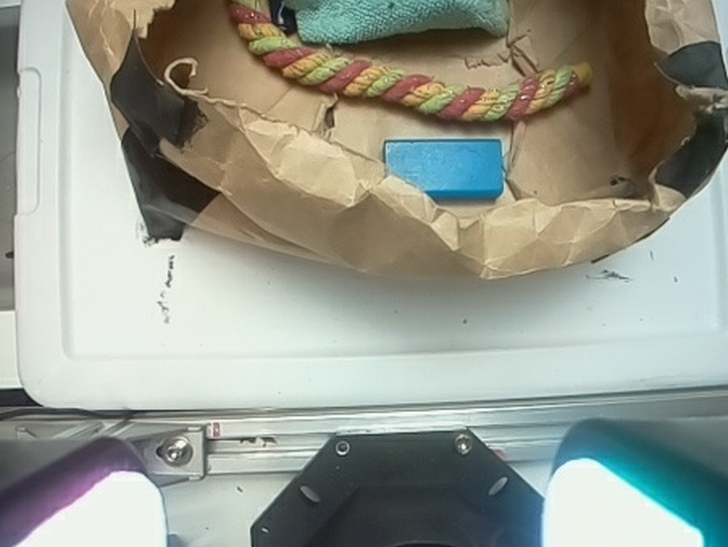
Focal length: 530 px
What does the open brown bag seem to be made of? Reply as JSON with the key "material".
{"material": "paper"}
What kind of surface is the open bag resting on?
A white plastic surface
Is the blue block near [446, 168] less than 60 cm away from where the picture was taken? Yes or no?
yes
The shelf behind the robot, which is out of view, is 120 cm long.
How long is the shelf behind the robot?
120 cm
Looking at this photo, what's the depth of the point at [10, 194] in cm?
approx. 29.1 cm
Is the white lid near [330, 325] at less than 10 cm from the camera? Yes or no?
no
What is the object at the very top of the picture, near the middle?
It is a folded teal cloth that looks like a towel.
